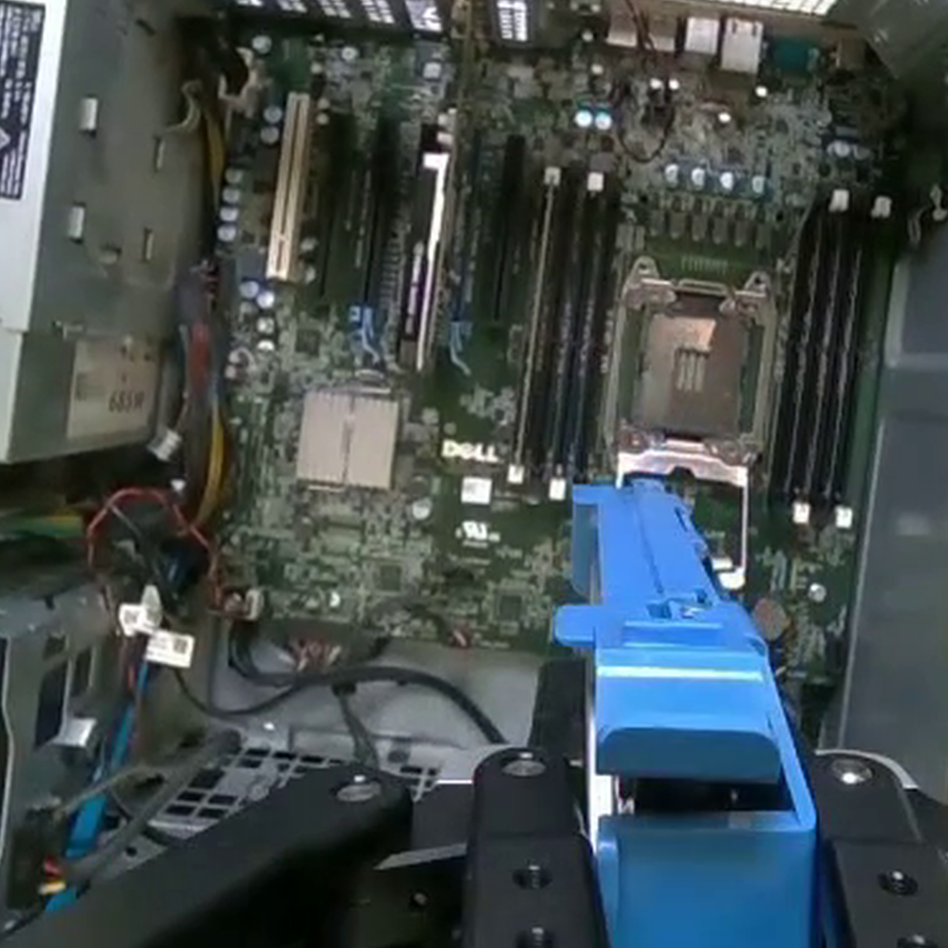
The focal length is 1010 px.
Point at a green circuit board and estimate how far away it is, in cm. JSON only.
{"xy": [401, 510], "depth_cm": 47.8}
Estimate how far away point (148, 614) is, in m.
0.421
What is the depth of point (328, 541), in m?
0.477
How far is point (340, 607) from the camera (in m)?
0.478
